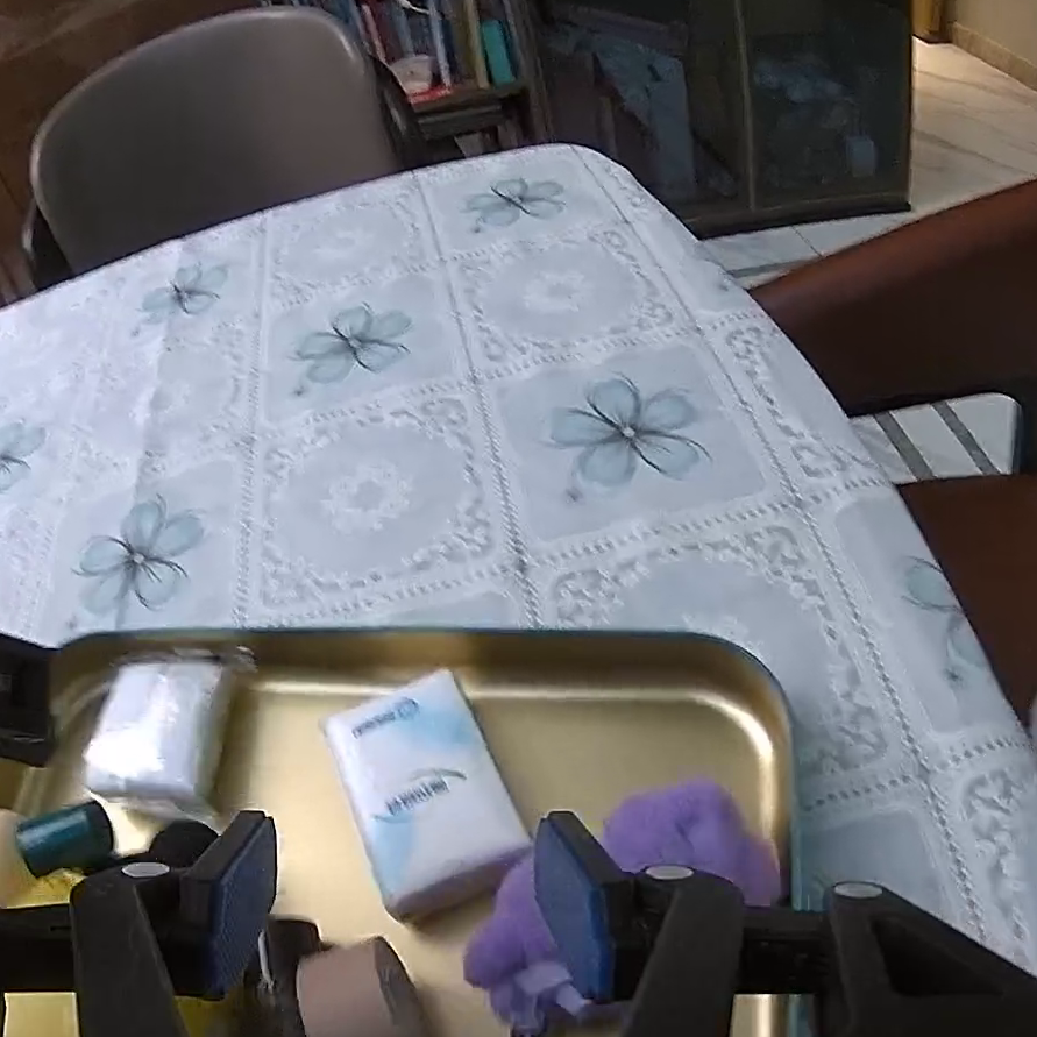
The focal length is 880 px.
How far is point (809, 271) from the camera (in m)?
0.56
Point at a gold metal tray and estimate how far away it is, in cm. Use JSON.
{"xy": [766, 710], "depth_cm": 27.6}
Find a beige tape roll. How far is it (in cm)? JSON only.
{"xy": [359, 1007], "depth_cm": 22.4}
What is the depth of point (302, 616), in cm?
37.6
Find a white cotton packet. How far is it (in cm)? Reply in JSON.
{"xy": [161, 739], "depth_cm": 31.8}
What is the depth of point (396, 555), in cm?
38.4
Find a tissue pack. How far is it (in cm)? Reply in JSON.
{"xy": [423, 792], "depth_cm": 28.0}
